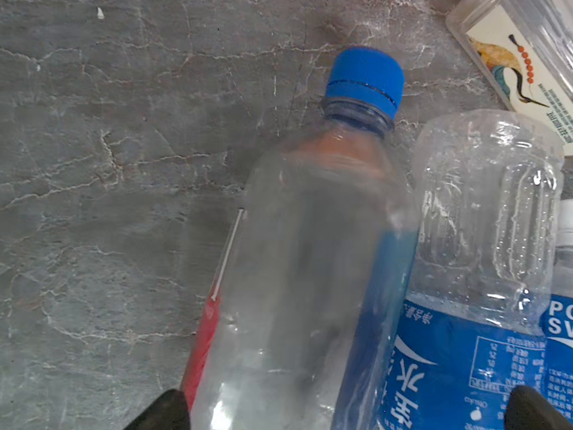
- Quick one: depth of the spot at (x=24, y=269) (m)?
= 0.168
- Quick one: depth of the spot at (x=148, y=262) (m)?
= 0.172
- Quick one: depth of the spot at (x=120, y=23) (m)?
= 0.175
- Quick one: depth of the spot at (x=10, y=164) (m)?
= 0.169
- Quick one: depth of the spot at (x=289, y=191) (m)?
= 0.118
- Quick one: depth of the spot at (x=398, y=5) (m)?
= 0.187
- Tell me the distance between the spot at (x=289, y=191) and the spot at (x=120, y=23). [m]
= 0.116
